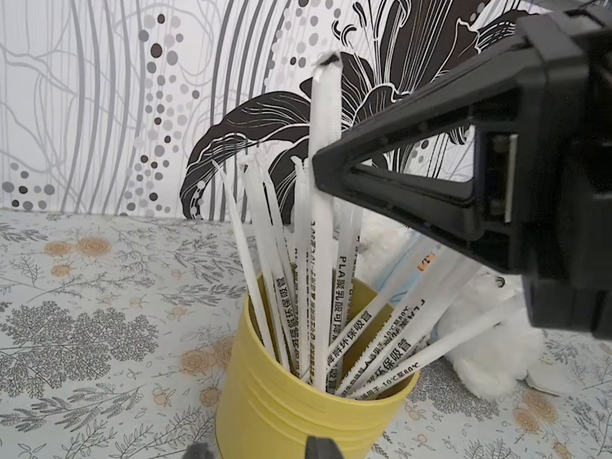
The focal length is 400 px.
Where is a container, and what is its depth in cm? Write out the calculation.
Pixel: (270, 411)
Endpoints: (224, 386), (368, 450)
Size in pixels = √((368 − 224)² + (450 − 386)²) = 158 px
Physical size ≈ 9.4 cm
Distance from the camera = focal length × physical size ÷ size in pixels = 400 × 9.4 ÷ 158 = 23.8 cm
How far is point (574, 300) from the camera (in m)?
0.11
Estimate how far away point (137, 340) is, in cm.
40.4
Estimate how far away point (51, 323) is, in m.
0.40
